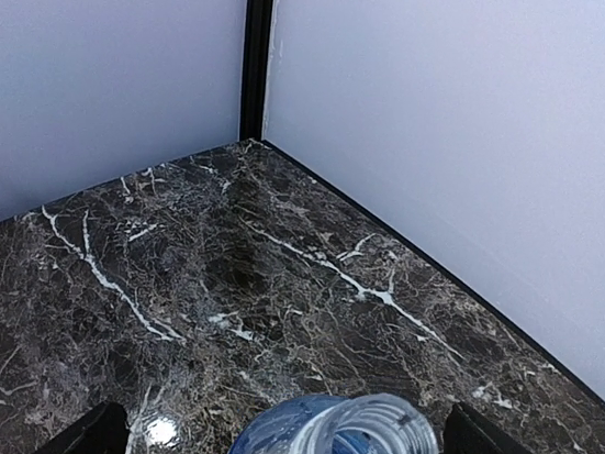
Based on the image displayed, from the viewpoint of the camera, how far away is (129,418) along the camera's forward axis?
9.38 inches

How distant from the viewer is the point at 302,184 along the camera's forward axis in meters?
0.518

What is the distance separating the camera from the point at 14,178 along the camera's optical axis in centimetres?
40.4

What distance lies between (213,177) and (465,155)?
1.060ft

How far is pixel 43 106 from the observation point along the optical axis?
0.389m

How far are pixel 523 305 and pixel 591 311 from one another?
0.272ft

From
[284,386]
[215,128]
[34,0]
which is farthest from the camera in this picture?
[215,128]

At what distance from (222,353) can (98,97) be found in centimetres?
38.0

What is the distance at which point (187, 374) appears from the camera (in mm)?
278

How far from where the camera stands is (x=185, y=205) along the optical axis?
0.448 m

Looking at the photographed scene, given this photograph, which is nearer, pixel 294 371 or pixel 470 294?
pixel 294 371

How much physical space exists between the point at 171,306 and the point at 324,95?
0.350 m

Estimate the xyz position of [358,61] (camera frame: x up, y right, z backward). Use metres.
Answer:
(0.209, 0.072, -0.442)

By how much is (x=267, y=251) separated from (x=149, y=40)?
0.334 m

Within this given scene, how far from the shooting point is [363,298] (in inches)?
14.54

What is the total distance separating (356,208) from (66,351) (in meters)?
0.401

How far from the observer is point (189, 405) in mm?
258

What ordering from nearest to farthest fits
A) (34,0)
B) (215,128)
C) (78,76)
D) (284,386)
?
(284,386)
(34,0)
(78,76)
(215,128)

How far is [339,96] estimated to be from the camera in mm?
489

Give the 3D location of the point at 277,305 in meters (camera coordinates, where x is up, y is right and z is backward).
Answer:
(-0.073, -0.024, -0.349)

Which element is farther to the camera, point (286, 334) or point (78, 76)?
point (78, 76)

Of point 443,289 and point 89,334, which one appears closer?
point 89,334

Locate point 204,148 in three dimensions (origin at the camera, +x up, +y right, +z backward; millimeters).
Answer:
(134, -166, -618)
